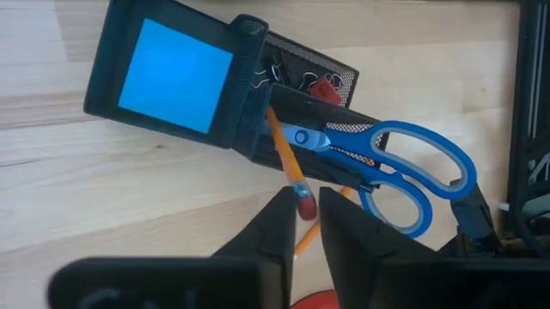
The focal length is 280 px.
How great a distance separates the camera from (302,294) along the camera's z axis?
13.09 inches

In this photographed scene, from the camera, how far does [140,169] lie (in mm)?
245

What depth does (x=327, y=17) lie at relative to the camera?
11.19 inches

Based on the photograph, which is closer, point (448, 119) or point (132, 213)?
point (132, 213)

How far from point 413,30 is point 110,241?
385 mm

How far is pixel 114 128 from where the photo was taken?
233 mm

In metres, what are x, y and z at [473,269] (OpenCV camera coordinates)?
(0.026, 0.015, 0.037)

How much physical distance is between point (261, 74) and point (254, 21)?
47 mm

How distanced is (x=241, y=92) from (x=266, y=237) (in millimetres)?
180

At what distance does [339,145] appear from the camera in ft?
0.661

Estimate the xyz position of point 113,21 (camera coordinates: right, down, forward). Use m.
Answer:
(-0.123, -0.103, 0.213)

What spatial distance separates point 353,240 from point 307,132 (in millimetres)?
140

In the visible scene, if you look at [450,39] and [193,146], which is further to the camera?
[450,39]

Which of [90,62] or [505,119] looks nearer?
[90,62]

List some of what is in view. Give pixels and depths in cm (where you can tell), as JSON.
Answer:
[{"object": "small red block", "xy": [322, 86], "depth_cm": 28.1}, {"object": "blue-handled scissors", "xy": [404, 172], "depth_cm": 18.3}, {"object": "orange pencil", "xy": [284, 150]}]

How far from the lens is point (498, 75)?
1.279 feet

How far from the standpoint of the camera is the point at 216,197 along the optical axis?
0.275m

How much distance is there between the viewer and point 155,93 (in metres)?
0.233
